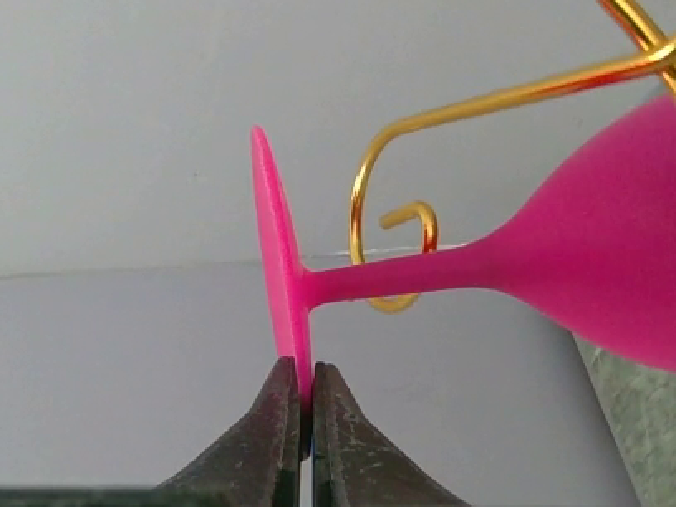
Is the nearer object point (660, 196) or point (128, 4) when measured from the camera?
point (660, 196)

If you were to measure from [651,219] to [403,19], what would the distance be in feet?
0.812

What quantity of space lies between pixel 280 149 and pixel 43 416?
23.0cm

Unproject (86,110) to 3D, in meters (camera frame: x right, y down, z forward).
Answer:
(-0.136, -0.077, 0.350)

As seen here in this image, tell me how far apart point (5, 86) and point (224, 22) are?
0.115 meters

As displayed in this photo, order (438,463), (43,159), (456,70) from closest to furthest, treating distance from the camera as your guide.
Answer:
(43,159), (456,70), (438,463)

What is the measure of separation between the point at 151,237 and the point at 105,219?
0.039 m

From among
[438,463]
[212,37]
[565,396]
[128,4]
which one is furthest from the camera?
[565,396]

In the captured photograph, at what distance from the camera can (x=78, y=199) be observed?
406 millimetres

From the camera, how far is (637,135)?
0.147 metres

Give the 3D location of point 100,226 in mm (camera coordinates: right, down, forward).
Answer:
(-160, -18, 432)

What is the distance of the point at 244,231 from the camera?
481 mm

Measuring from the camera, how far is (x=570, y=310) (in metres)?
0.149

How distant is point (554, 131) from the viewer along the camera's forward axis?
0.472 m

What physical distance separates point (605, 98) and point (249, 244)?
0.893ft

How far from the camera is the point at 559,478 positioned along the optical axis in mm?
493

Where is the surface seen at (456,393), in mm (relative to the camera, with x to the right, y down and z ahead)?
(92, 110, 506)

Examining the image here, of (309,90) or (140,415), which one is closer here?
(309,90)

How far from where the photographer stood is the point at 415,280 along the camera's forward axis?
0.490 feet

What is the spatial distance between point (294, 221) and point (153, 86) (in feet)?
0.542

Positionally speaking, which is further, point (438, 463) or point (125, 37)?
point (438, 463)

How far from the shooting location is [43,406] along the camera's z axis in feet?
1.344

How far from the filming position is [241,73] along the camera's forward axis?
35.6cm
